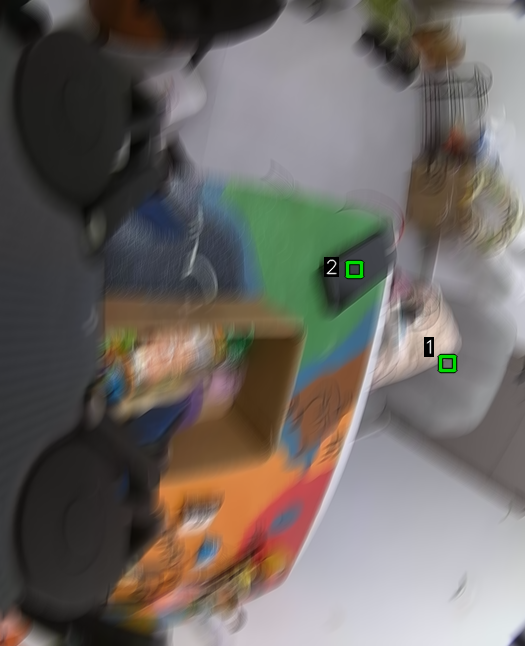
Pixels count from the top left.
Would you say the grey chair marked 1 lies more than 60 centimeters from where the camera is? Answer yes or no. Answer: yes
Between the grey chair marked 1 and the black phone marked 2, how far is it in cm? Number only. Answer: 76.5
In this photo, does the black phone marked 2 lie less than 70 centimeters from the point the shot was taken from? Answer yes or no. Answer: yes
